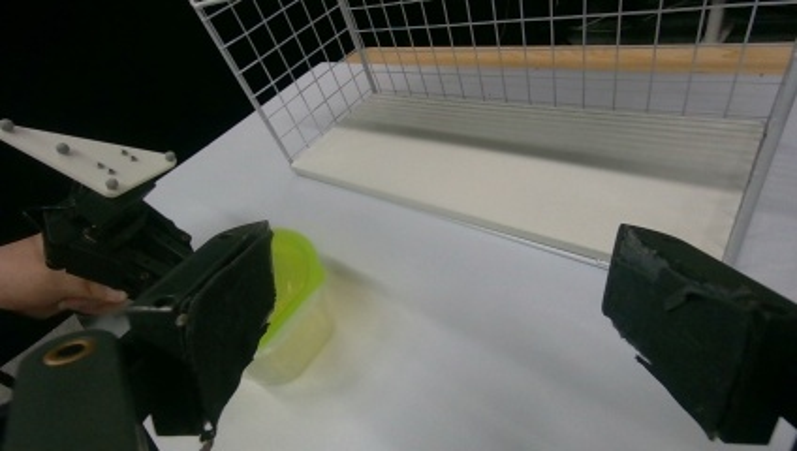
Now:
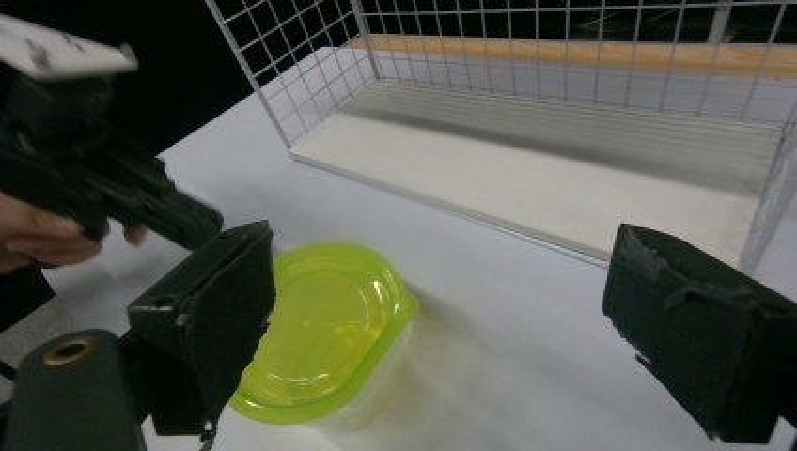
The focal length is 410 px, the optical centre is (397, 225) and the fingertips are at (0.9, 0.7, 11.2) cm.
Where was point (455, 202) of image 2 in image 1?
[452, 208]
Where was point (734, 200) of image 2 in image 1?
[718, 195]
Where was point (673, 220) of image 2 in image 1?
[662, 218]
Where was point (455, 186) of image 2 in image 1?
[452, 194]
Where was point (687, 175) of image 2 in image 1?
[673, 173]
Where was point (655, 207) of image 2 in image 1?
[644, 206]
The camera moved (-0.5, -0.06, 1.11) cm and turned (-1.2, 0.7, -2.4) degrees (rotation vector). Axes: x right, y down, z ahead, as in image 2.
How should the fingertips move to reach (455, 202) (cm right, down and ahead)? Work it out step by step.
In image 1: (452, 208)
Lens distortion: small
Without the rotation = (452, 208) rotated by (1.2, -0.7, 2.4) degrees = (448, 202)
Shift in x = 448 - 455 = -7 px, too small to triangulate
Estimated depth ≈ 31.6 cm
Right of the camera = (x - centre x) * depth / focal length = (455 - 397) * 31.6 / 410 = 4.5 cm
Down from the camera = (y - centre y) * depth / focal length = (202 - 225) * 31.6 / 410 = -1.8 cm
Offset = (right, down, depth) - fingertips = (4.5, -1.8, 31.6) - (0.9, 0.7, 11.2) = (3.6, -2.5, 20.4) cm
Between the fingers? no
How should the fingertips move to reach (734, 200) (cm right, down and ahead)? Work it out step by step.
In image 1: (718, 195)
Lens distortion: small
Without the rotation = (718, 195) rotated by (1.2, -0.7, 2.4) degrees = (712, 200)
Shift in x = 712 - 734 = -22 px
Pixels from centre = 712 - 397 = 315 px
Depth = (focal length * move right - pixels from centre * move ahead) / shift = (410 * (-0.5) - 315 * 1.11) / (-22) = (-205 - 349.65) / (-22) = -554.65 / (-22) = 25.2 cm
Right of the camera ≈ 20.9 cm
Down from the camera ≈ -1.5 cm
Offset = (right, down, depth) - fingertips = (20.9, -1.5, 25.2) - (0.9, 0.7, 11.2) = (20.0, -2.2, 14.0) cm
Between the fingers? no
